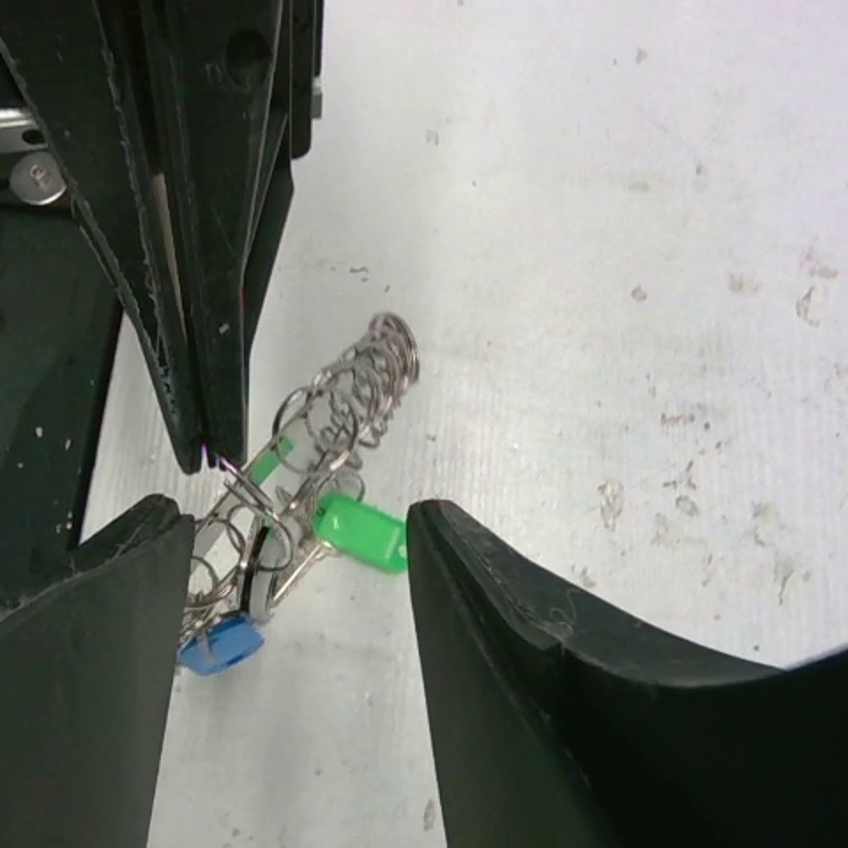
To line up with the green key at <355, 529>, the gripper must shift right.
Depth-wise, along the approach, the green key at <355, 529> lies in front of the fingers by 8.9 cm.
